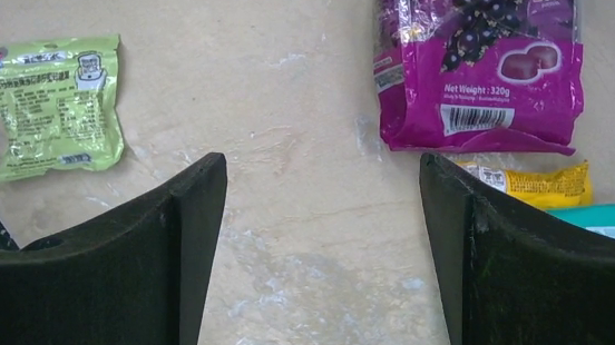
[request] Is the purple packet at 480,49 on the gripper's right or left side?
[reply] My answer: right.
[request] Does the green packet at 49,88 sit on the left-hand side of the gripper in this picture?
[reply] Yes.
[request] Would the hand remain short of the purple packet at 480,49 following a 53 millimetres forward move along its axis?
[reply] Yes.
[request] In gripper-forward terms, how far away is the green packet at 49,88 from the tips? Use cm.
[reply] 12.2 centimetres forward.
